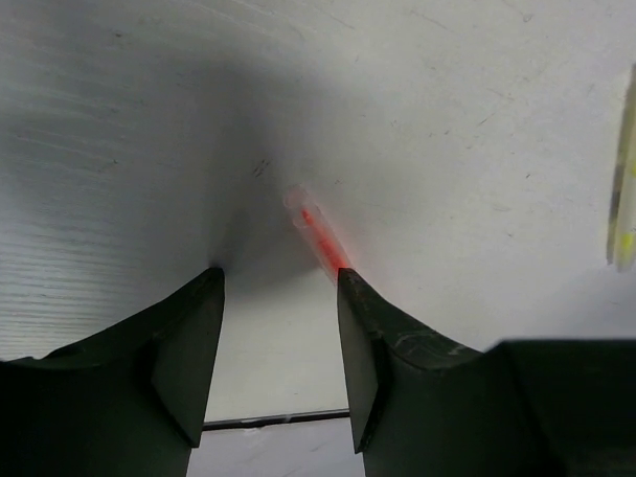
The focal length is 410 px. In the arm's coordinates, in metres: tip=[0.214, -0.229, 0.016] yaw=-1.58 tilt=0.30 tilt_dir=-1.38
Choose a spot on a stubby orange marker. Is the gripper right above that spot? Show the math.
Stubby orange marker: pixel (309, 221)
Spot straight below the gripper: (274, 263)
Error right in the image ≈ 0.013 m
Error up in the image ≈ 0.020 m
Image right, in the arm's axes = (cos(yaw), sin(yaw)) = (cos(-1.58), sin(-1.58)) = (-0.009, -1.000)
Image up, in the arm's axes = (-sin(yaw), cos(yaw)) = (1.000, -0.009)
Move = error right × image right + error up × image up = 0.013 × (-0.009, -1.000) + 0.020 × (1.000, -0.009) = (0.020, -0.013) m
Target = tip + move = (0.214, -0.229) + (0.020, -0.013) = (0.234, -0.242) m
Length of the move = √(0.020² + (-0.013)²) = 0.024 m
Lined up (within 0.02 m)? 0.024 ≥ 0.02, so no
